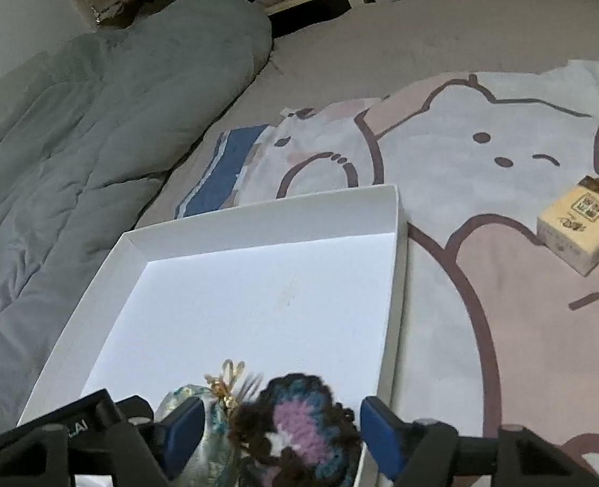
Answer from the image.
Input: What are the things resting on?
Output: A cartoon-print cloth, apparently on a bed
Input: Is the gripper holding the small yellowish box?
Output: No, it's off to the right.
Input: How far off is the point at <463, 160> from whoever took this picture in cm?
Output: 35.9
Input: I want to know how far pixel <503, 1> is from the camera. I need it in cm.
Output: 70.4
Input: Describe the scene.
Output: A shallow white box lies on a cloth printed with cartoon animals, with a crocheted item and a shiny pouch tied with gold cord near the gripper. A small yellowish box sits off to the right. A thick grey quilt is bunched up on the left.
